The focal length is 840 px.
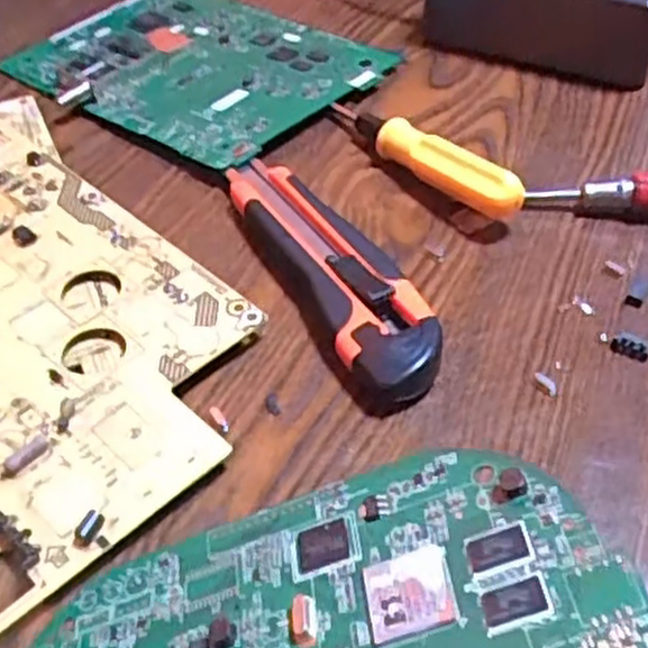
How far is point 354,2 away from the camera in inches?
20.90

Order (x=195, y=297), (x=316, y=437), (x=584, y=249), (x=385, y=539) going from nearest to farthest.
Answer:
(x=385, y=539), (x=316, y=437), (x=195, y=297), (x=584, y=249)

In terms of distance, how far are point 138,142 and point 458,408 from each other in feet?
0.734

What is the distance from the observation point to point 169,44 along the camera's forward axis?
491 millimetres

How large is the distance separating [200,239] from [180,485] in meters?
0.138

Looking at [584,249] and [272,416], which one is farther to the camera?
[584,249]

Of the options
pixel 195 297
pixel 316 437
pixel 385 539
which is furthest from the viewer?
pixel 195 297

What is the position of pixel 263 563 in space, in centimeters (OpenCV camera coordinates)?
(-1.5, 6.1, 21.4)

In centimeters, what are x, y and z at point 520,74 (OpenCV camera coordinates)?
(10.8, -13.7, 46.3)

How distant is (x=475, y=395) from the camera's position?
309 millimetres

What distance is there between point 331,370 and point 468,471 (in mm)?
116

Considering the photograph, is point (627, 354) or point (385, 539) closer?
point (385, 539)

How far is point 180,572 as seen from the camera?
223 mm

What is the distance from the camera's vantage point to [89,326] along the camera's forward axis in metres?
0.324

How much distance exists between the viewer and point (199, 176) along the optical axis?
0.406 metres

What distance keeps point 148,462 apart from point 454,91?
0.276 m

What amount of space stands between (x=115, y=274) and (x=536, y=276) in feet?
0.574

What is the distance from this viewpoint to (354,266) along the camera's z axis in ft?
1.092

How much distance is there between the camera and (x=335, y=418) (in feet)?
0.997

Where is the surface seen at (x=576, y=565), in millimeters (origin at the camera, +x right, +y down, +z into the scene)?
(54, 52, 180)

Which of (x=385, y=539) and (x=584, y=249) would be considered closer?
(x=385, y=539)

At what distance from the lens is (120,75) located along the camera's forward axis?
45.6 centimetres

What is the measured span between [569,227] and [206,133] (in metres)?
0.182
